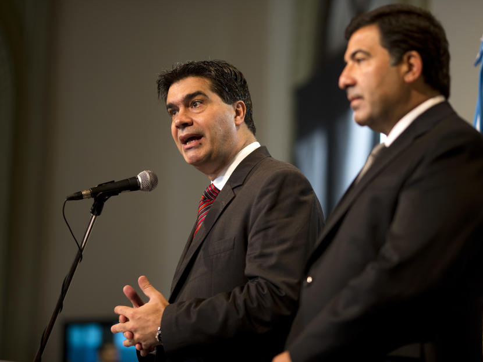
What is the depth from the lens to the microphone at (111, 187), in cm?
440.1
